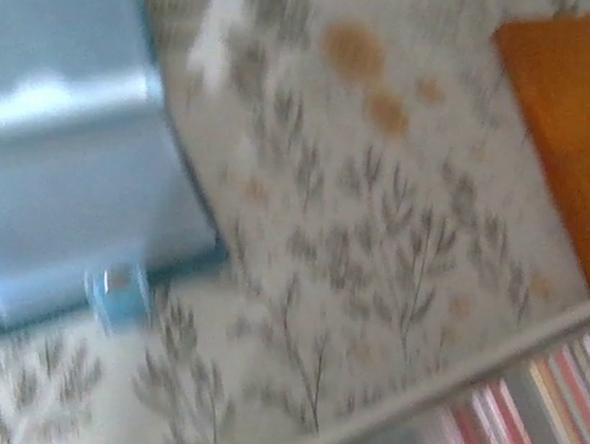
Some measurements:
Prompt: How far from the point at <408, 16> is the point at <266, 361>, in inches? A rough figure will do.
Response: It comes to 9 inches.

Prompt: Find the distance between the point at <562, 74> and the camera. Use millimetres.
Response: 370 millimetres.

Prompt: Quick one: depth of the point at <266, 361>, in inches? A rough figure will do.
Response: 10 inches, roughly.

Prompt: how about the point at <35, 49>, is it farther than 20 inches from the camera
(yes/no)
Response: no

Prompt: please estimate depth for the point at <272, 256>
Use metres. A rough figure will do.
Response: 0.28 metres or so.

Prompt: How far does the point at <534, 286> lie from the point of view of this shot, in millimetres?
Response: It's 330 millimetres away.

